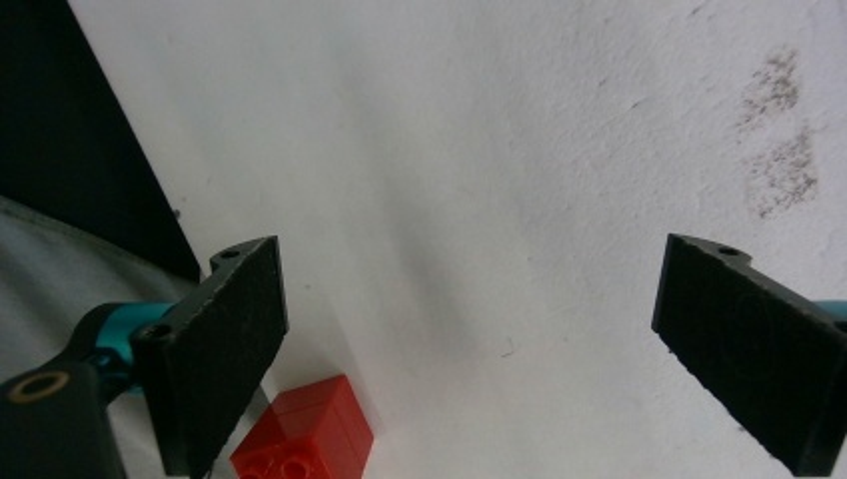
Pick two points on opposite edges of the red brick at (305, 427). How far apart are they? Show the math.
True size ≈ 4.2 cm
Edge pixels: (254, 427), (368, 427)
Size in the image = 368 - 254 = 114 px
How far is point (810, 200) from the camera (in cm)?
14.8
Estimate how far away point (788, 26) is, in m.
0.139
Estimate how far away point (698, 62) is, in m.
0.142
